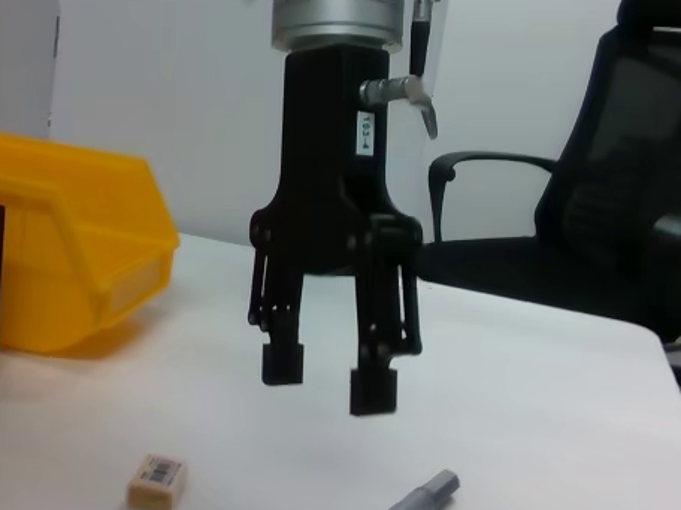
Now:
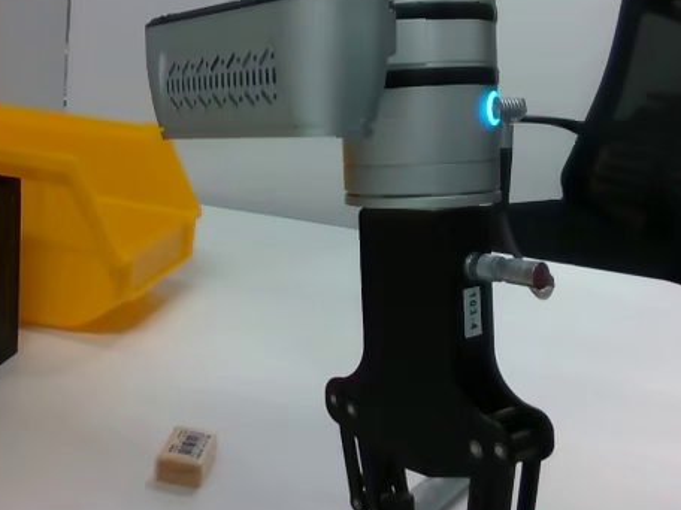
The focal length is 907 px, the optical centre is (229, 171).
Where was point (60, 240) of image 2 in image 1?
[41, 267]
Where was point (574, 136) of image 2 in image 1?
[548, 174]
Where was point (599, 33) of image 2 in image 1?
[575, 75]
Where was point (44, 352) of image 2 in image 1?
[21, 377]
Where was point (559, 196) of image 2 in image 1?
[532, 233]
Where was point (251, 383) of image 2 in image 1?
[223, 413]
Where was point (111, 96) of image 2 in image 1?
[95, 124]
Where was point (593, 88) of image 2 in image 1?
[568, 130]
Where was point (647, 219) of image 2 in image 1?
[618, 260]
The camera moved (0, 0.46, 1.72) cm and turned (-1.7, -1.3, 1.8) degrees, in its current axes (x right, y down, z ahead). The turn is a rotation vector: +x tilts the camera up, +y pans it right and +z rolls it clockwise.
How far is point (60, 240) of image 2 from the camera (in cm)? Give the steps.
Match in image 1: (41, 267)
Lens distortion: small
Without the rotation = (41, 267) rotated by (1.7, 1.3, -1.8) degrees = (66, 245)
Parallax in x = 66 − 60 = 6 px, too small to triangulate
Depth ≈ 56.7 cm
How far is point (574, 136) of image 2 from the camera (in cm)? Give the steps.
Match in image 1: (548, 174)
Lens distortion: small
Without the rotation = (548, 174) rotated by (1.7, 1.3, -1.8) degrees = (571, 137)
Parallax in x = 571 − 574 = -3 px, too small to triangulate
Depth ≈ 239.1 cm
